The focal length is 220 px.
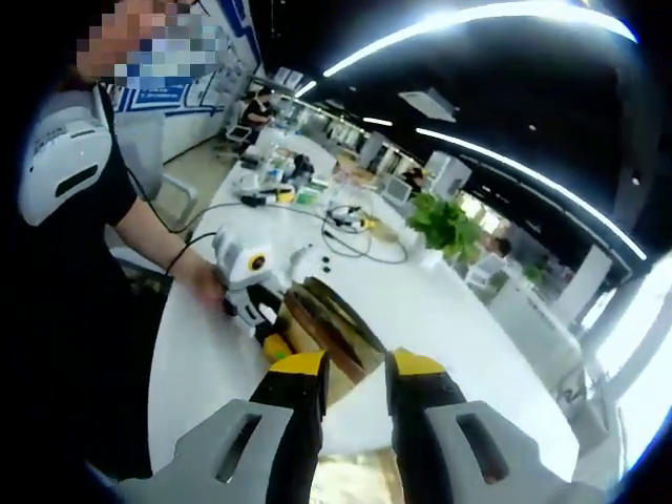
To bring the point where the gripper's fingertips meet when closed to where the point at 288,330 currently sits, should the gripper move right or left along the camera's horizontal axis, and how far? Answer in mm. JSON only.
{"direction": "left", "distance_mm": 88}

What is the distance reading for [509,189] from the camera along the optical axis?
167.16 inches

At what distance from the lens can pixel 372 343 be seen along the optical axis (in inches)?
7.74

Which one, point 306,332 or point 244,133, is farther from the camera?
point 244,133

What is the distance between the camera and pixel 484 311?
929 millimetres

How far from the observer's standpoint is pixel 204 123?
3.046 meters

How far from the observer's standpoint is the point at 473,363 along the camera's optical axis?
0.531 metres

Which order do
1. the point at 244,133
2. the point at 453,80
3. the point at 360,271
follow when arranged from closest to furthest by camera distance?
the point at 360,271 → the point at 453,80 → the point at 244,133

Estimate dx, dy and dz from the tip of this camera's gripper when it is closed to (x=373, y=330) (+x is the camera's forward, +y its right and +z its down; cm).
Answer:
(34.9, 3.2, 12.0)

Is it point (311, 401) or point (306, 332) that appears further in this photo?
point (306, 332)

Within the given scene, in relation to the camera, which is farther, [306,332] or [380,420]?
[380,420]

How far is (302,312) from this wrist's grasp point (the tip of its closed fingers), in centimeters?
11.6

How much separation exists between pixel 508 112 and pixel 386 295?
3397 mm

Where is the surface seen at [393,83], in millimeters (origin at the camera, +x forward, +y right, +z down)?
(3498, 785, -3381)

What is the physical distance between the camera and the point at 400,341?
0.487 metres

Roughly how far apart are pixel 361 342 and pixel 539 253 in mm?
5570

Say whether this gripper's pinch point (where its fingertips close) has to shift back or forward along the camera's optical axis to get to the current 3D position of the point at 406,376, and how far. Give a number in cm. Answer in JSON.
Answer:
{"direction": "back", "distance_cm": 4.2}

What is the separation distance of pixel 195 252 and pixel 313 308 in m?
0.254

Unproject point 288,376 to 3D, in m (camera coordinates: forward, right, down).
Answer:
(0.080, -0.028, 0.052)

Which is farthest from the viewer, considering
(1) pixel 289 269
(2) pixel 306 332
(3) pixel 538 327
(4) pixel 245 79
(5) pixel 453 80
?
(4) pixel 245 79

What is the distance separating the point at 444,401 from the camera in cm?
6.4

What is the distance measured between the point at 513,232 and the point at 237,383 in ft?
18.583

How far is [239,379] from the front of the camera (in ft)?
0.798

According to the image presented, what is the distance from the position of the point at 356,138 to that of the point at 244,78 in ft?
11.676

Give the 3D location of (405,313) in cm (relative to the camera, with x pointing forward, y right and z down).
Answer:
(59.8, 14.5, 17.3)

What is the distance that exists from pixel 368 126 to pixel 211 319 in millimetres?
6298

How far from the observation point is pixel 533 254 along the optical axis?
3.911 metres
